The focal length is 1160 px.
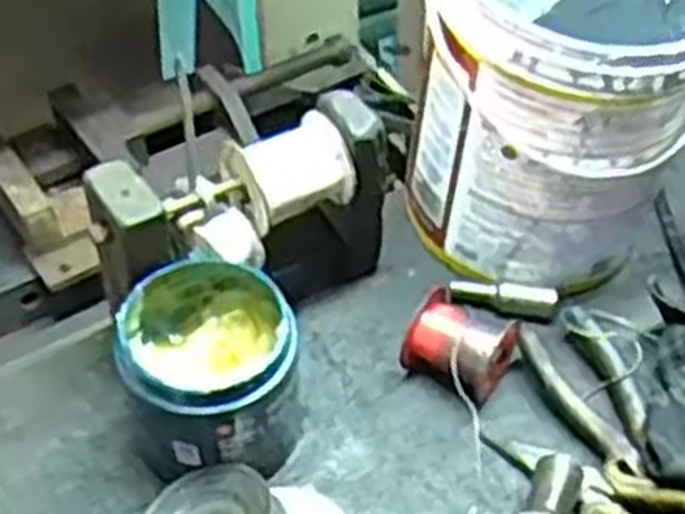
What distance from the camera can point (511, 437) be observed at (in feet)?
2.173

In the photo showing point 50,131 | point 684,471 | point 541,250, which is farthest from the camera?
point 50,131

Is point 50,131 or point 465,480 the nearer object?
point 465,480

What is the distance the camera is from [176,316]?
2.177 ft

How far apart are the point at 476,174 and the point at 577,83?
4.06 inches

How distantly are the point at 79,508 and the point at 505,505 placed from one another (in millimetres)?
236

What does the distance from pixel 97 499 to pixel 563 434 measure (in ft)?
0.875

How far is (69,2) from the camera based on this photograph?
2135 mm

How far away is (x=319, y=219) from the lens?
732 mm

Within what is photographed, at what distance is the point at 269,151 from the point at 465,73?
121mm

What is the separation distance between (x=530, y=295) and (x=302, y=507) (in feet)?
0.685

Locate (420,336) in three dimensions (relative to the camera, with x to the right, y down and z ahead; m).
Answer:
(0.046, 0.047, 0.677)

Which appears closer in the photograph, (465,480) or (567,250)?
(465,480)

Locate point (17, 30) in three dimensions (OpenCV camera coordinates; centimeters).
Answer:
(-57.0, -39.8, 215.8)

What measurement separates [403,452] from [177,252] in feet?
0.559

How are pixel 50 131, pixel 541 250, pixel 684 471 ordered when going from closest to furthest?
pixel 684 471 < pixel 541 250 < pixel 50 131

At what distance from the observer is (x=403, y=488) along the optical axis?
0.649 meters

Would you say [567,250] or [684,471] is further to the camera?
[567,250]

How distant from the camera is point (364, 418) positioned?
2.243 feet

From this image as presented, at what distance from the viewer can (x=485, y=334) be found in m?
0.667

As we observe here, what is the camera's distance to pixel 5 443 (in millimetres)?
670

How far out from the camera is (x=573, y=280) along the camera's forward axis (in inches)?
29.12

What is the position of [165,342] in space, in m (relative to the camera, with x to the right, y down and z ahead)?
(-0.098, 0.048, 0.656)
